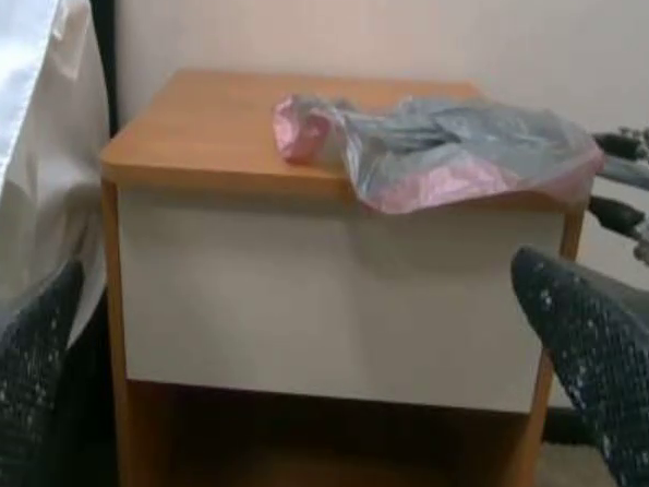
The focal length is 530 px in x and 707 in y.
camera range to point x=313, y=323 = 48.7 cm
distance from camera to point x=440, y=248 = 47.1 cm
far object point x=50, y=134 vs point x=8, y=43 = point x=50, y=134
